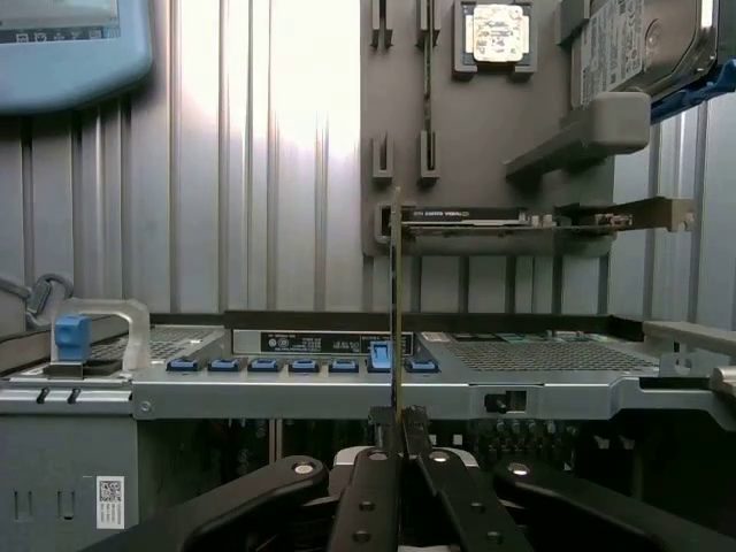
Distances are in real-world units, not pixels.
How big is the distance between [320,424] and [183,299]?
15.1 centimetres

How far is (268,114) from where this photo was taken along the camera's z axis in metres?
0.366

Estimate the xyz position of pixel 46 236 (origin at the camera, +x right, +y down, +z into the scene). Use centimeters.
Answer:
(-25.9, -3.7, 36.3)

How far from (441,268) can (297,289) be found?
0.120 meters

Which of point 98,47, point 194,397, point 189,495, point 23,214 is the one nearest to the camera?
point 194,397

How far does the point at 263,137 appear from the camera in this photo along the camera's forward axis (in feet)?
1.201

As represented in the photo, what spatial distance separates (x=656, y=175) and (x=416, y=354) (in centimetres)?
25.8

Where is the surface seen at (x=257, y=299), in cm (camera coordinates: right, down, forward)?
(-9.0, 1.5, 37.1)

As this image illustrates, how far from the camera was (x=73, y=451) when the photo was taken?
8.25 inches

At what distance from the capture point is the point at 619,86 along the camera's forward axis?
0.293 meters

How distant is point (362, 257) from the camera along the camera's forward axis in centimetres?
37.3

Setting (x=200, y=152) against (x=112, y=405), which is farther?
(x=200, y=152)

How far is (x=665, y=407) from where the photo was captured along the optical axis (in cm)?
23.0

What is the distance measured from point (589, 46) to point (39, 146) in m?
0.431

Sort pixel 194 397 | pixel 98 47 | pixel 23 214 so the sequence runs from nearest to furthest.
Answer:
pixel 194 397, pixel 98 47, pixel 23 214

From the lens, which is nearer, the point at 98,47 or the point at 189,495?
the point at 189,495

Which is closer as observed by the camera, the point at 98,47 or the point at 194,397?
the point at 194,397

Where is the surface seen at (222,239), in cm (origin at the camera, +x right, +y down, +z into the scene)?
(-11.7, -3.4, 36.8)

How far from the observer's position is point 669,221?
0.257m

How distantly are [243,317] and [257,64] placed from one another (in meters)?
0.204

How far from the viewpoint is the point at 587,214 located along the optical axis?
0.336 meters

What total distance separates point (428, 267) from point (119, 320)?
23.7 centimetres

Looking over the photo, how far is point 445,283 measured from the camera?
376 millimetres
